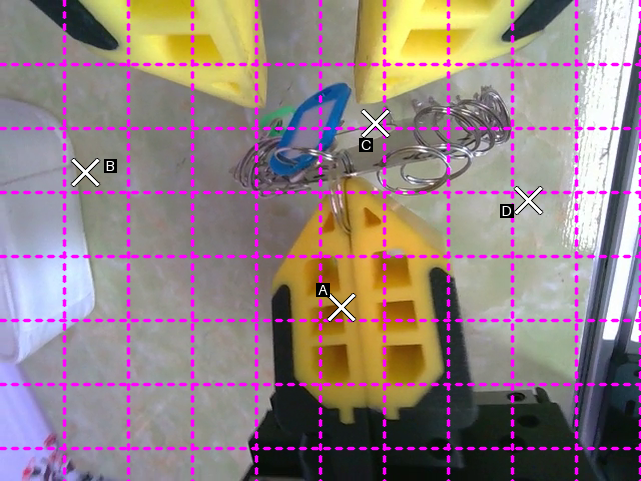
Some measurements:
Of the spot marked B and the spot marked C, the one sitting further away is the spot marked B.
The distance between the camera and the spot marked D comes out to 0.281 m.
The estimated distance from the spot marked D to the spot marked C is 0.125 m.
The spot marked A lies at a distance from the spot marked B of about 0.380 m.
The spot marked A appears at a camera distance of 0.114 m.
